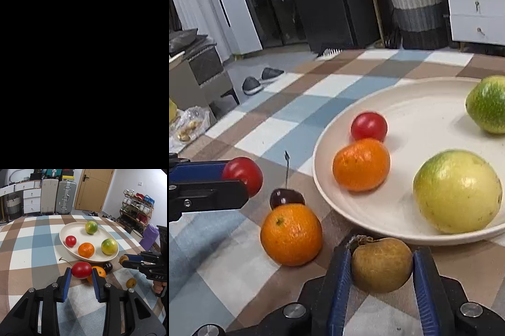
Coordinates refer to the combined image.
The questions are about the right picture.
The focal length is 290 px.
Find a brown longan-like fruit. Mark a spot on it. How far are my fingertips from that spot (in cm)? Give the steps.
Where the fingertips would meet: pixel (382, 266), depth ≈ 12.9 cm
Brown longan-like fruit: pixel (381, 264), depth ≈ 13.2 cm
Ahead = object depth - fingertip depth = 13.2 - 12.9 = 0.3 cm
Right of the fingertips ≈ -0.1 cm
Down from the fingertips ≈ 0.0 cm
Straight-line distance = √(ahead² + right² + down²) = √(0.3² + (-0.1)² + 0.0²) = 0.3 cm
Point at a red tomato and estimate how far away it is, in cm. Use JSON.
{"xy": [244, 174], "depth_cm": 15.2}
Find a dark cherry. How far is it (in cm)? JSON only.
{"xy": [286, 196], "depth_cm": 25.2}
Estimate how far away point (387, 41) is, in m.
2.311
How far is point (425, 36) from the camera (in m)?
2.072
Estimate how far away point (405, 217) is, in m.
0.243
